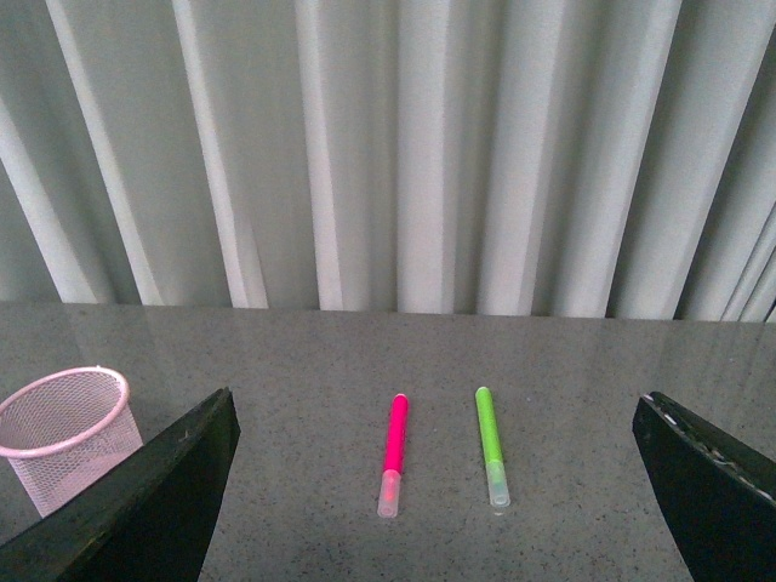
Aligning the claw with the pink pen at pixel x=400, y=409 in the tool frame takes 3 mm to the right and 259 mm down.
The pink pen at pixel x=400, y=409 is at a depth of 468 mm.
